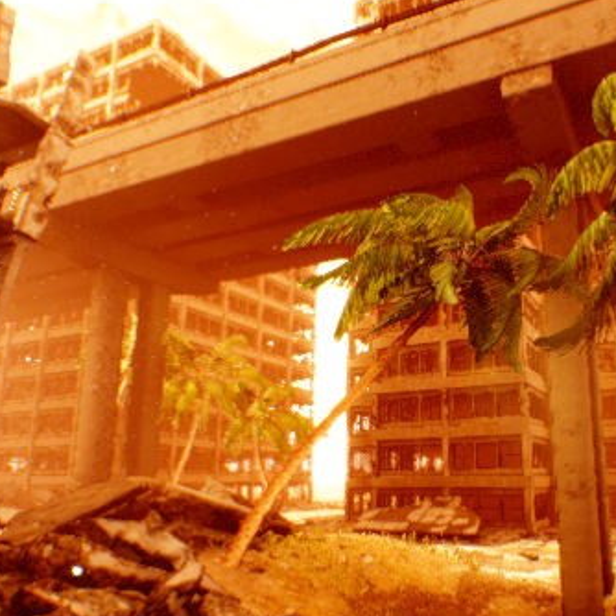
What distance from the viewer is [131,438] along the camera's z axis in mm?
34066

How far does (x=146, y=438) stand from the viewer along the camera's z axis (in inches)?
1343

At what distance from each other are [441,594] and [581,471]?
6.32m

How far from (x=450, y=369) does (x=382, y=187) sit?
14.0m

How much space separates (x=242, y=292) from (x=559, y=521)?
45935 millimetres

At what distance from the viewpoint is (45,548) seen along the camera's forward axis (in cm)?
1011

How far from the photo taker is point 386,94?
2127cm

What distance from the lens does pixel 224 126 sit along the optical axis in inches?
1002

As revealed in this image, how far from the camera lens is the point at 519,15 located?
18.6 m

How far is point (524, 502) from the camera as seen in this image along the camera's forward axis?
30723 mm

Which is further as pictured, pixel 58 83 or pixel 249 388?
pixel 58 83

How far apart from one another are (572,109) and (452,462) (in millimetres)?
21199

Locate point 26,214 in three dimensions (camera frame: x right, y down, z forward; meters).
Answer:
(-6.82, -2.22, 16.66)

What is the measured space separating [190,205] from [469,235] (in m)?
19.9

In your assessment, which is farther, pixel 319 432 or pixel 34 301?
pixel 34 301

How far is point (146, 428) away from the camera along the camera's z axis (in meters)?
34.2

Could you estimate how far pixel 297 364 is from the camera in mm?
66252

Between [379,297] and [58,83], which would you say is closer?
[379,297]

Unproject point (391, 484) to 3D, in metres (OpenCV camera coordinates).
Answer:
(5.33, 11.06, 35.73)

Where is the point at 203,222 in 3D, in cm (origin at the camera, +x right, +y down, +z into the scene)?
(-488, -413, 3148)

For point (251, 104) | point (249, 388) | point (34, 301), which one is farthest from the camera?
point (34, 301)

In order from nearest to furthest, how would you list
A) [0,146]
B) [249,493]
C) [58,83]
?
[0,146]
[249,493]
[58,83]

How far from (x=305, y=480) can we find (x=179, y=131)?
151 ft
